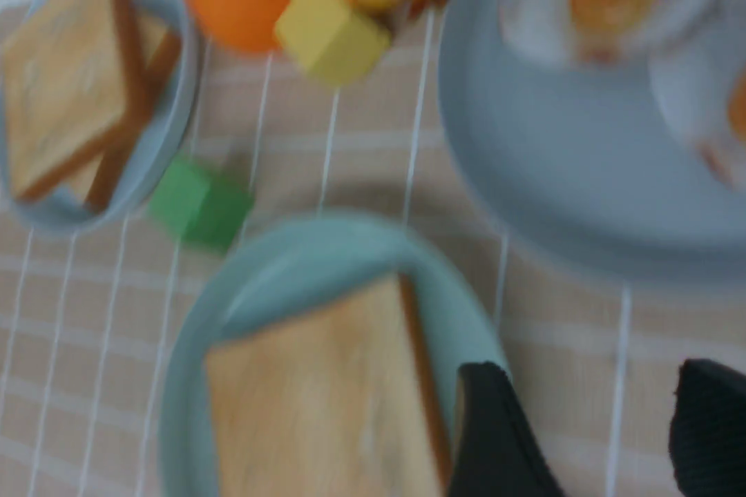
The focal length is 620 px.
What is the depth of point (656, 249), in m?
0.237
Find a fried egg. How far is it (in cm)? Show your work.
Position in the image: (568, 33)
Opposite edges: (502, 34), (683, 34)
Apparent size = 683 - 502 = 181 px
Physical size ≈ 7.3 cm
Depth = focal length × physical size / apparent size = 620 × 7.3 / 181 = 25.0 cm
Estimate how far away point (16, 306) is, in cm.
44.8
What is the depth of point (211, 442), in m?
0.334
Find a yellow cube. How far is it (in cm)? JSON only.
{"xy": [335, 42], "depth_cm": 29.5}
